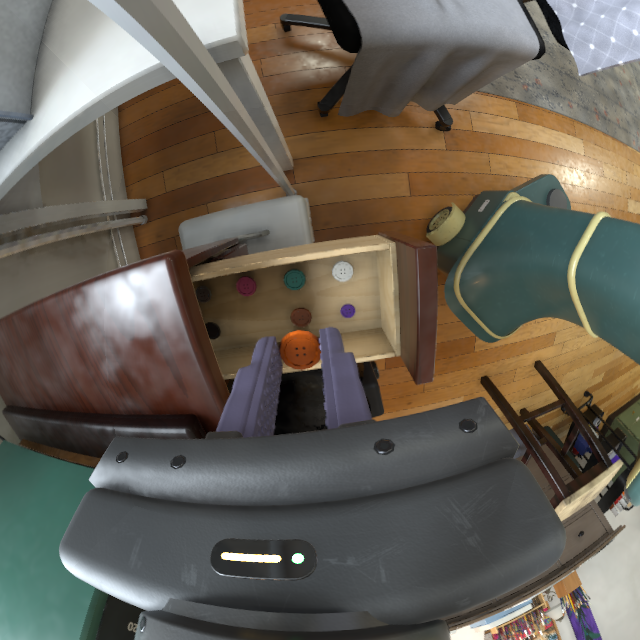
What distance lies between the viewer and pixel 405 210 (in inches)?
33.45

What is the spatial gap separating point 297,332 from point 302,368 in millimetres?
22

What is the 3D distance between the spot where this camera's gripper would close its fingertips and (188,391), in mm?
109

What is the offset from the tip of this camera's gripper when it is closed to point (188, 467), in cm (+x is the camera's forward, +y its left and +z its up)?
(-9.7, 2.1, -2.0)

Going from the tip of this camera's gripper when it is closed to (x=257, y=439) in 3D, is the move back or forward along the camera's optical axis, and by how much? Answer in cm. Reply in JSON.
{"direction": "back", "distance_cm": 8.9}

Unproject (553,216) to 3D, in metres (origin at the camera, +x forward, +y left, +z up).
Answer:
(0.445, -0.546, 0.242)

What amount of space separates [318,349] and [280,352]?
0.021 metres

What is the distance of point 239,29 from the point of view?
0.102 m

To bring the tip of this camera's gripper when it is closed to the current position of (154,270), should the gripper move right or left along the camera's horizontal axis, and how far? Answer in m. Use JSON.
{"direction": "left", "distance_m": 0.098}

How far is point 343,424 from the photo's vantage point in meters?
0.078

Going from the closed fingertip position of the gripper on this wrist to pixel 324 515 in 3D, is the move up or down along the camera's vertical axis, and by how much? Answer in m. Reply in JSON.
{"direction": "down", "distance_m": 0.020}

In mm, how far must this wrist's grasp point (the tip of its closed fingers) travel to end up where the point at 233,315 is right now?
197

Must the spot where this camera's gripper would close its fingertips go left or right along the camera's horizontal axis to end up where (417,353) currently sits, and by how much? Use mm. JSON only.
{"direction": "right", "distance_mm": 93}

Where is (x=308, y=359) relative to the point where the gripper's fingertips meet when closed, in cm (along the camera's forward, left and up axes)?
(0.0, -0.4, -0.6)

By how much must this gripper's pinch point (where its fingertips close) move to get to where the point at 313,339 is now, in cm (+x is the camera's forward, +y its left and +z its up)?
(-0.6, -0.7, 0.5)

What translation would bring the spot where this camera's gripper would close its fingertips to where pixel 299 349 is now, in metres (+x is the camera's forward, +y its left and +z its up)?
(-0.002, 0.000, -0.001)

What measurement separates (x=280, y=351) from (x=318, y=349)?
0.021m

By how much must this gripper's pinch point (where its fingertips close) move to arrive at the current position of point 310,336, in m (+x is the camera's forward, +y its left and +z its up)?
(-0.006, -0.006, 0.007)

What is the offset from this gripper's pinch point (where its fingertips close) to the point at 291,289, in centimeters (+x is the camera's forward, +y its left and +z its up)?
(15.7, 2.1, 5.0)

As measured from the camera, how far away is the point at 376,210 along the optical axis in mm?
850
